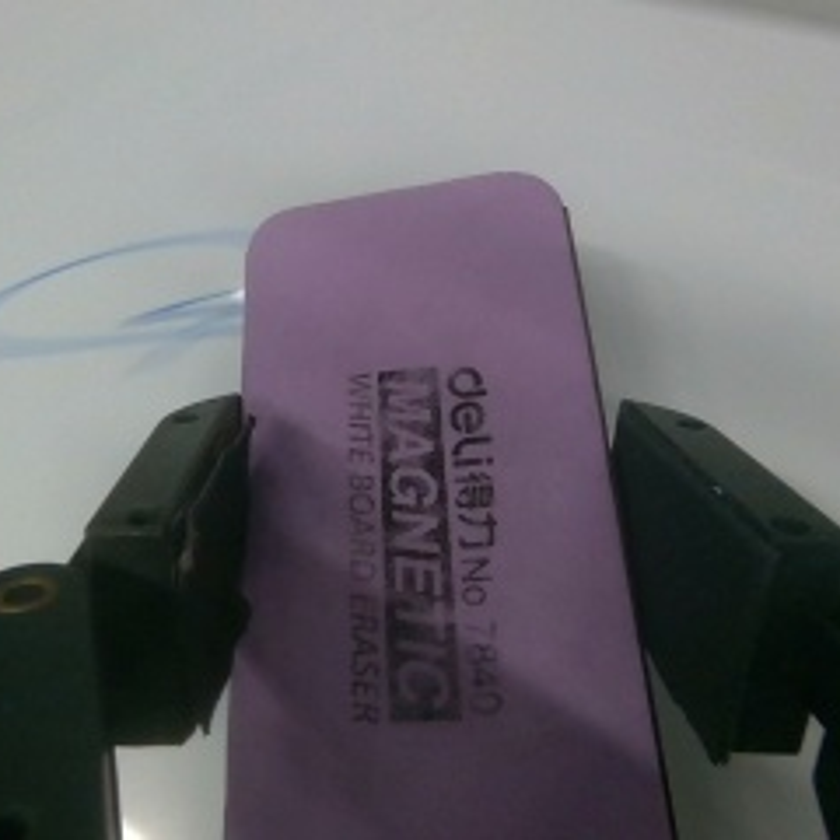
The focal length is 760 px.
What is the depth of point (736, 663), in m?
0.069
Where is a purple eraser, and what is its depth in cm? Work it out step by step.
Pixel: (442, 712)
Endpoints: (253, 507), (614, 507)
Apparent span = 614 − 253 = 361 px
Physical span ≈ 4.1 cm
Distance from the camera = focal length × physical span / apparent span = 760 × 4.1 / 361 = 8.6 cm
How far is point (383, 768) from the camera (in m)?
0.078
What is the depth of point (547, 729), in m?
0.076
